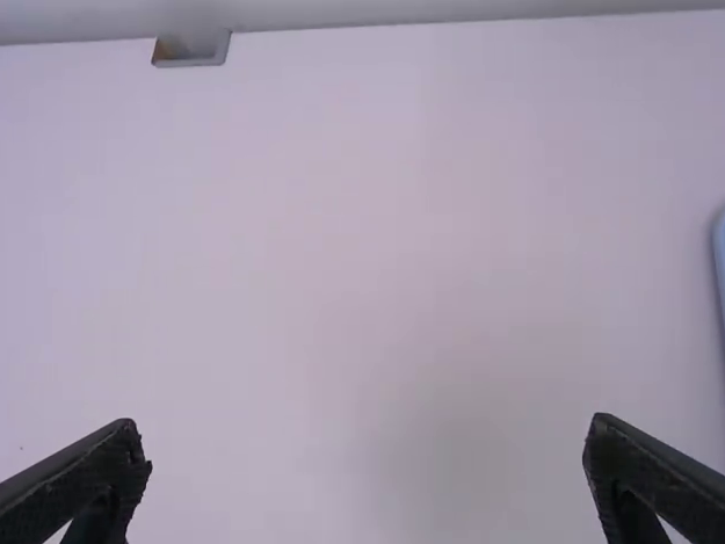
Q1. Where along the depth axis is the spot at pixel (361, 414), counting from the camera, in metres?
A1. About 0.262m.

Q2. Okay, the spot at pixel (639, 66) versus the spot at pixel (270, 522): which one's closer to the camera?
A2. The spot at pixel (270, 522).

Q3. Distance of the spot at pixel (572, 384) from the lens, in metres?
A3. About 0.252m.

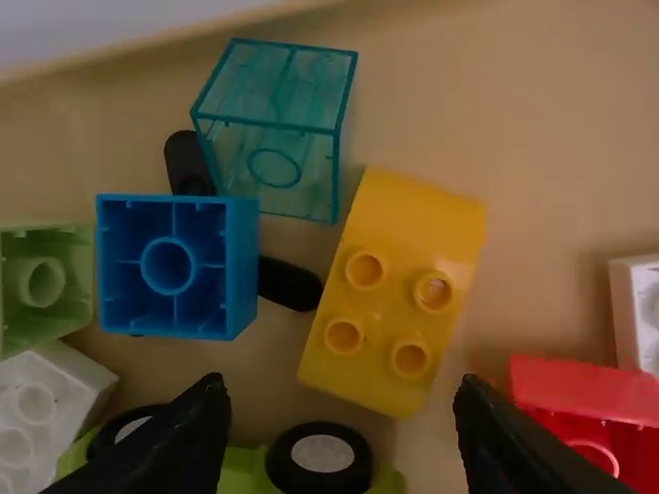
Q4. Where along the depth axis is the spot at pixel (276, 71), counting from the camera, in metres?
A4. About 0.095m.

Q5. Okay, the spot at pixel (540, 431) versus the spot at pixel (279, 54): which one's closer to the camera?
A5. The spot at pixel (540, 431).

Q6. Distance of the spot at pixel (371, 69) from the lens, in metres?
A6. About 0.107m.

